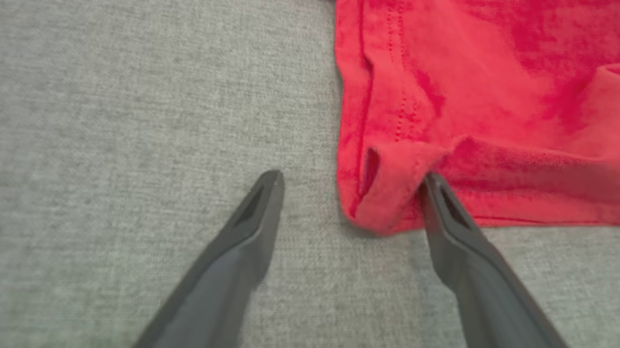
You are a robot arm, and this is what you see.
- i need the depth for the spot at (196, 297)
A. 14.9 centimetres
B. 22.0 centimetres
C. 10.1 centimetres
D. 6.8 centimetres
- D
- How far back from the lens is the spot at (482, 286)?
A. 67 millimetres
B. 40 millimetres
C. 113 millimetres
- A
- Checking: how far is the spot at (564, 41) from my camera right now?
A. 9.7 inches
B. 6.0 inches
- B
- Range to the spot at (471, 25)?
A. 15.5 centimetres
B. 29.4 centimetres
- A
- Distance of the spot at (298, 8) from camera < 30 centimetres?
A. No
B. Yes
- B
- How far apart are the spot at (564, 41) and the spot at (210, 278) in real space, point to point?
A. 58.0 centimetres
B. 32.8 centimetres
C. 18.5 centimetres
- C
